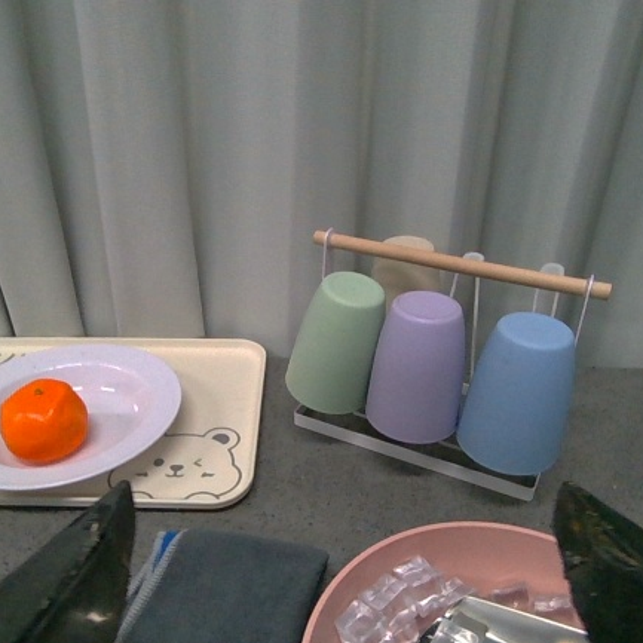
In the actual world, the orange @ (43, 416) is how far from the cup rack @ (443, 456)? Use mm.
348 mm
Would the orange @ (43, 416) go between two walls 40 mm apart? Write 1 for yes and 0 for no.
0
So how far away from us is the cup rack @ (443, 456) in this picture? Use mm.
521 mm
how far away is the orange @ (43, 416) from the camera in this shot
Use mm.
504 mm
